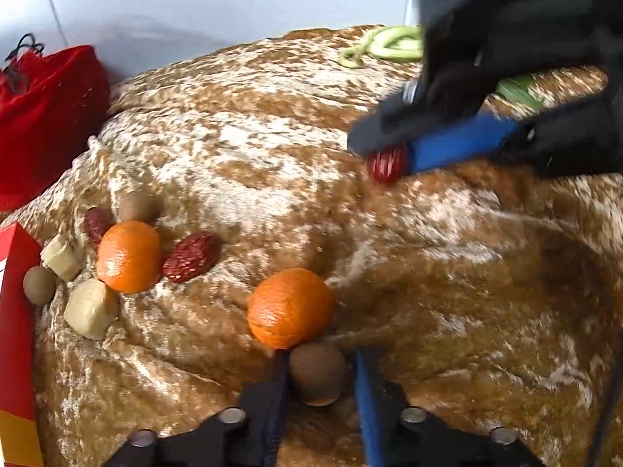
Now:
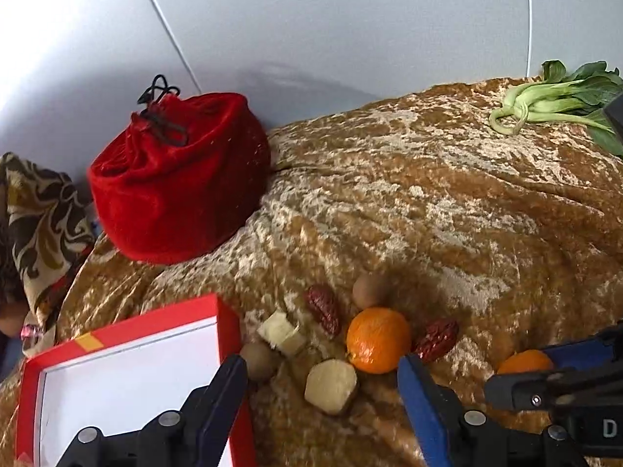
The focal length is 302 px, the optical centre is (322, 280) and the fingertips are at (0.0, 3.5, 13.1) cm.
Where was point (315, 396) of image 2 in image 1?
[69, 316]
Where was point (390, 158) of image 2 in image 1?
[200, 88]
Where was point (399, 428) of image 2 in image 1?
[141, 355]
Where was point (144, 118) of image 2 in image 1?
[4, 74]
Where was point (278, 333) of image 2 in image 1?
[49, 254]
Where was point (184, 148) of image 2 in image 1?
[22, 96]
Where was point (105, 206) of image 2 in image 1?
out of view
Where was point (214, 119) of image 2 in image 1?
[56, 68]
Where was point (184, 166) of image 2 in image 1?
[20, 112]
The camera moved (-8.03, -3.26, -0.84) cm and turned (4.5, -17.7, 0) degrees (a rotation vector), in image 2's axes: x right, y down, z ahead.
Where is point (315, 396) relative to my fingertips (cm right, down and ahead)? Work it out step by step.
Same point in image 1: (69, 316)
Lens distortion: too large to triangulate
Estimated depth ≈ 14.7 cm
Right of the camera ≈ -0.4 cm
Down from the camera ≈ 6.0 cm
Offset = (right, down, depth) - fingertips = (-0.4, 6.0, 14.7) - (0.0, 3.5, 13.1) = (-0.4, 2.5, 1.6) cm
Between the fingers? no
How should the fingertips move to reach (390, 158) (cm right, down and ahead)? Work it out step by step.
Same point in image 1: (200, 88)
Lens distortion: too large to triangulate
Estimated depth ≈ 20.7 cm
Right of the camera ≈ 5.0 cm
Down from the camera ≈ -9.0 cm
Offset = (right, down, depth) - fingertips = (5.0, -9.0, 20.7) - (0.0, 3.5, 13.1) = (5.0, -12.5, 7.6) cm
Between the fingers? no
